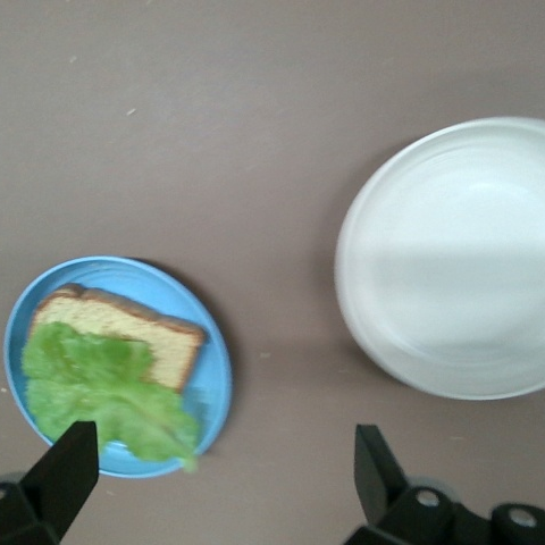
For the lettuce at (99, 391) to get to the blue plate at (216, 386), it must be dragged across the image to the right.
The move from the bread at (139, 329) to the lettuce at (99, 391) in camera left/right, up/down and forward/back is 34 mm left, 51 mm down and 3 mm forward.
